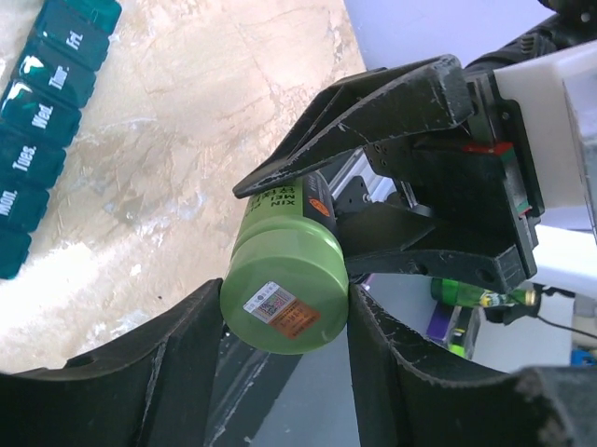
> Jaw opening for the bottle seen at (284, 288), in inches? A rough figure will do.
about 2 in
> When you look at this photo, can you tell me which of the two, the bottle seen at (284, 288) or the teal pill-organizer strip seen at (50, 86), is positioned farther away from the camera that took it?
the teal pill-organizer strip
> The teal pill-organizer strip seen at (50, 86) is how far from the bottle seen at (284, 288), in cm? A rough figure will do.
about 21 cm
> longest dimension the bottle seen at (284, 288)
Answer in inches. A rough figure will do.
about 3 in
